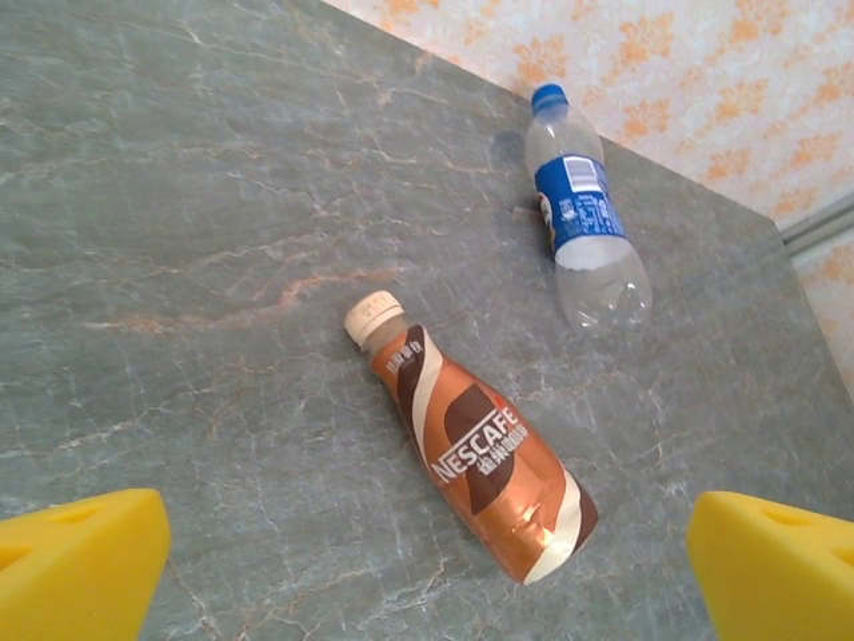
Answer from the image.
If the camera image were flipped horizontally, on which side of the blue-labelled bottle near [603, 283] would the cream cap near [380, 306] appear, right or left?
Right

Which way should the wrist shift in the image, left or right, to go from hovering above the blue label near [577, 206] to hovering above the cream cap near [380, 306]?
Left

If a left-to-right scan line sweeps across the photo, does it pass the gripper after or before the blue label near [577, 206]?
Before

In the camera's view, which way, right or left, should the blue-labelled bottle near [603, 283] be pushed to move it away from the gripper?
Right

